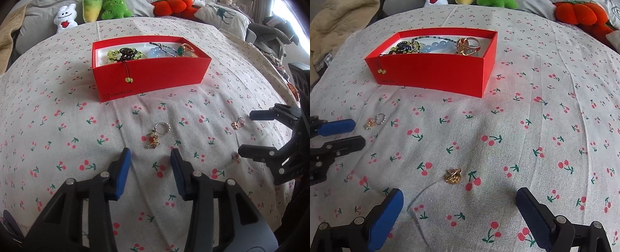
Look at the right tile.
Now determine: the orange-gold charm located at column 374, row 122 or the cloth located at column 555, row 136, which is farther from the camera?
orange-gold charm
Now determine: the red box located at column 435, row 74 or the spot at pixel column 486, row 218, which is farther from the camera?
red box located at column 435, row 74
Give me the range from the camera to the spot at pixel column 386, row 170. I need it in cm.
12.3
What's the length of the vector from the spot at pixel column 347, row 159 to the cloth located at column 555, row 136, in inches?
9.3
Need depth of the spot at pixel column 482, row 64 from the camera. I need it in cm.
13.8
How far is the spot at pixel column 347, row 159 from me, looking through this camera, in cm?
13.1
